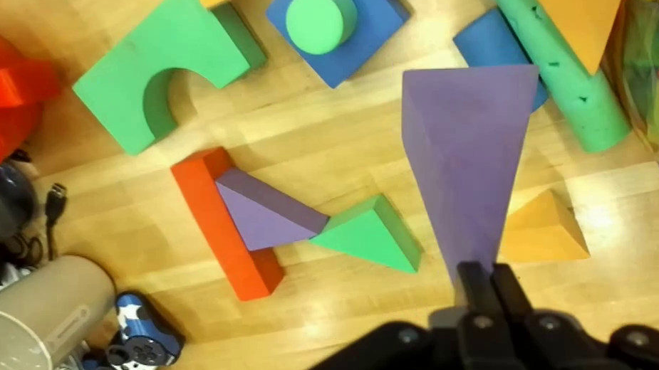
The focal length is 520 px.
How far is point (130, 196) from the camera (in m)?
0.532
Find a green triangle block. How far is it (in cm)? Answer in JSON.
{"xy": [366, 233], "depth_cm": 45.7}
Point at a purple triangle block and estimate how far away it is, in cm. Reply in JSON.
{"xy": [274, 221], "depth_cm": 46.9}
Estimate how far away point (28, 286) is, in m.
0.516
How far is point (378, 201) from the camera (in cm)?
46.3
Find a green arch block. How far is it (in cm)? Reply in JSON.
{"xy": [192, 38], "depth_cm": 40.9}
